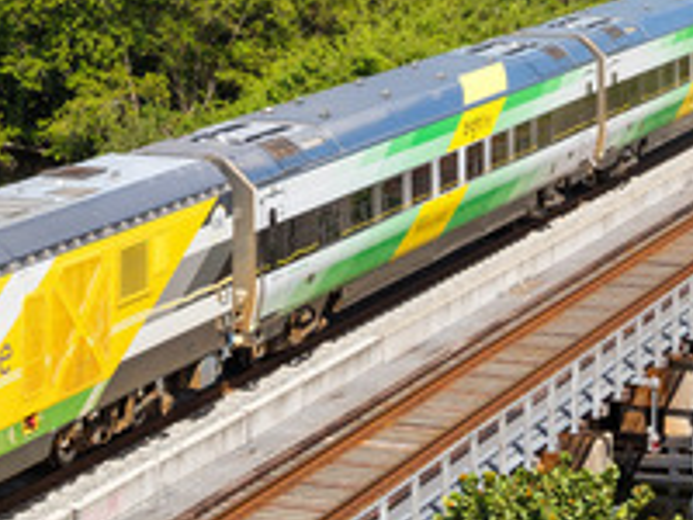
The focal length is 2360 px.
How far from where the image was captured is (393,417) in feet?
111

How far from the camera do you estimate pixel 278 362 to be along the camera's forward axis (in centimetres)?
3626

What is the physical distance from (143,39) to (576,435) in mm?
31458

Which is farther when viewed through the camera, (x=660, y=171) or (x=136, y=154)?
(x=660, y=171)

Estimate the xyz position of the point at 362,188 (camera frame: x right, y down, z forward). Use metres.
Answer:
(0.23, -1.10, 36.99)

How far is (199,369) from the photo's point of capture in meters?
33.3

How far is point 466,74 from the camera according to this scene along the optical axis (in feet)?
138

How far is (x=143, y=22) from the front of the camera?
66.5 meters

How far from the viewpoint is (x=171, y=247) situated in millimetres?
31249

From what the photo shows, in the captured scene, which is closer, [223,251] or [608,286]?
[223,251]

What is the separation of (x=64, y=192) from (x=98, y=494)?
458cm

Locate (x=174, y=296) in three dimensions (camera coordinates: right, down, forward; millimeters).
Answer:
(-2273, 488, 31482)

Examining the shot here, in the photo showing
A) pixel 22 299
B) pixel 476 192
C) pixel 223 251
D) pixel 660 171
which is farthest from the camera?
pixel 660 171

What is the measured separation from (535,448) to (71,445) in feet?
23.2

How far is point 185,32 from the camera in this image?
66.1 m

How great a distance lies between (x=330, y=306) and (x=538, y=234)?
939 centimetres

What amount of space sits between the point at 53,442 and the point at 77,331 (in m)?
1.66

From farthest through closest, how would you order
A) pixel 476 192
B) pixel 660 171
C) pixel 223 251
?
pixel 660 171, pixel 476 192, pixel 223 251

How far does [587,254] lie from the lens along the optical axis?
4579 cm

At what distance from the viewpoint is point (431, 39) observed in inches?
2426

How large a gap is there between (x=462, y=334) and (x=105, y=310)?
1101cm

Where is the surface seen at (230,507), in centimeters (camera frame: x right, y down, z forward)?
(-142, 303, 2915)
